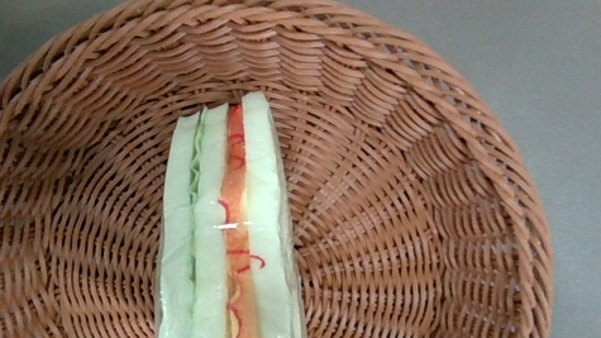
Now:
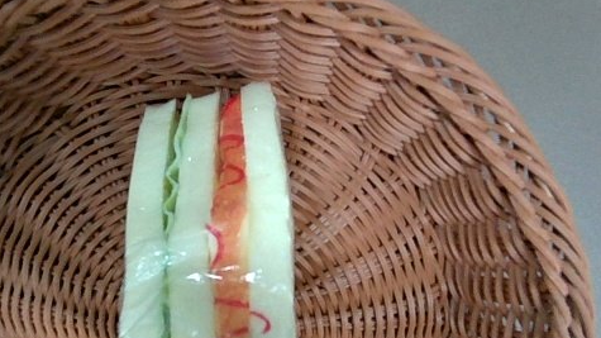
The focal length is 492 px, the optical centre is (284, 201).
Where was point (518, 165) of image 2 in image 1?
[471, 119]
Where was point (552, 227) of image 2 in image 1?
[505, 164]
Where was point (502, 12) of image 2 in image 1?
[454, 3]
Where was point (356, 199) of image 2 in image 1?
[354, 165]
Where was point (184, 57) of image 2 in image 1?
[206, 70]
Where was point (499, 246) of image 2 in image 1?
[469, 186]
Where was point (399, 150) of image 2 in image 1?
[383, 122]
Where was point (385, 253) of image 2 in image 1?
[382, 207]
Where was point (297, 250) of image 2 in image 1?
[312, 210]
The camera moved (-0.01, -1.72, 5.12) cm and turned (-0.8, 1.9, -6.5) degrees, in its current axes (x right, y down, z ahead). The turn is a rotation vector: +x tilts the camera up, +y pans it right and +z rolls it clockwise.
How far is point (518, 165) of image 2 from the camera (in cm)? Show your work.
In image 1: (471, 119)
Lens distortion: small
Without the rotation = (471, 119) rotated by (0.8, -1.9, 6.5) degrees = (461, 134)
Disparity in x = 461 − 518 = -57 px
Pixels from centre = 461 − 284 = 177 px
Depth = (focal length × move right − pixels from centre × move ahead) ÷ disparity = (492 × (-0.01) − 177 × 5.12) ÷ (-57) = (-4.92 − 906.24) ÷ (-57) = -911.16 ÷ (-57) = 16.0 cm
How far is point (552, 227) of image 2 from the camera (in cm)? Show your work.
In image 1: (505, 164)
Lens distortion: small
Without the rotation = (505, 164) rotated by (0.8, -1.9, 6.5) degrees = (489, 182)
Disparity in x = 489 − 552 = -63 px
Pixels from centre = 489 − 284 = 205 px
Depth = (focal length × move right − pixels from centre × move ahead) ÷ disparity = (492 × (-0.01) − 205 × 5.12) ÷ (-63) = (-4.92 − 1049.6) ÷ (-63) = -1054.52 ÷ (-63) = 16.7 cm
